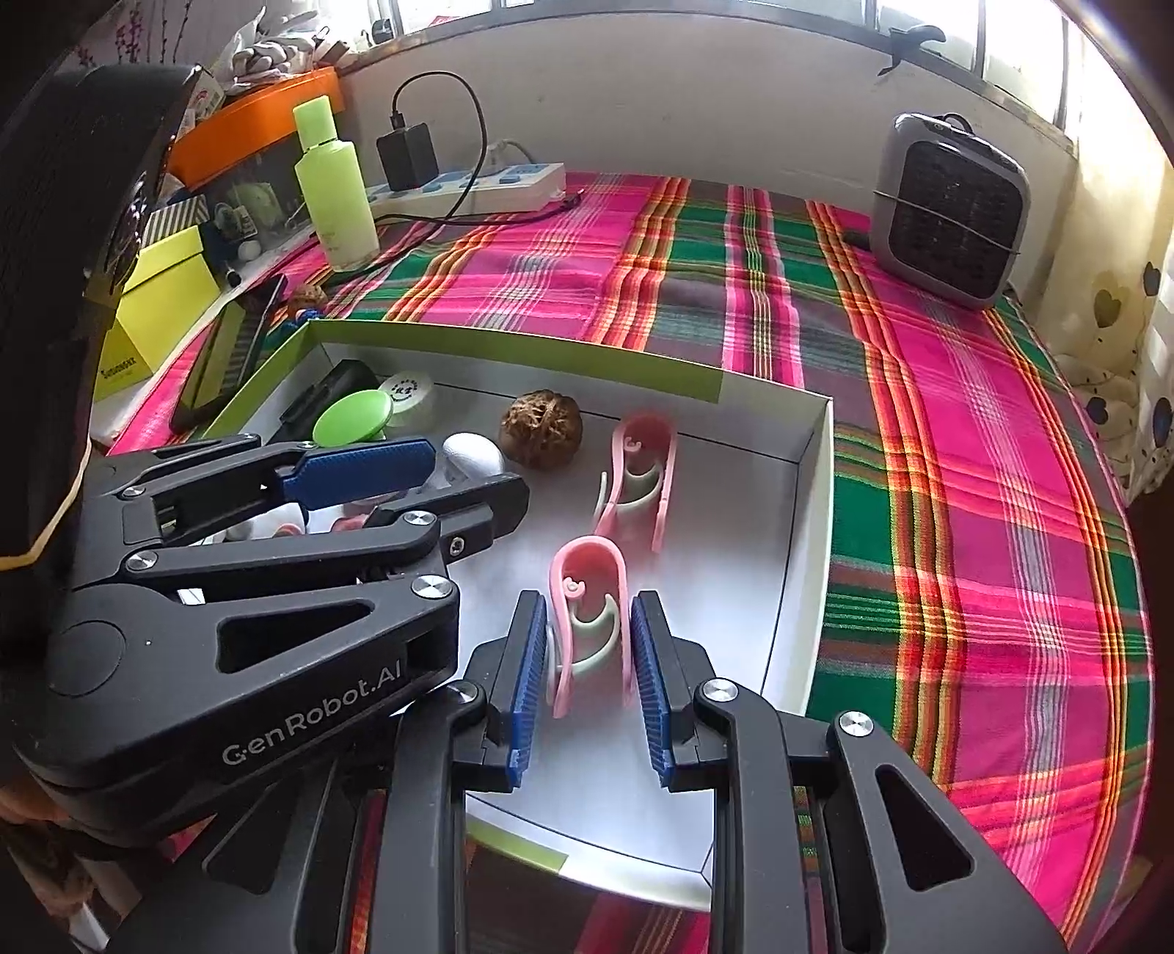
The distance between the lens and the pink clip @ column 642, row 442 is 14.8 centimeters.
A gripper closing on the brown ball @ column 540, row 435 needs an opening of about 2.8 centimeters.
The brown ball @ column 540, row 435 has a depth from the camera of 14.7 centimeters.
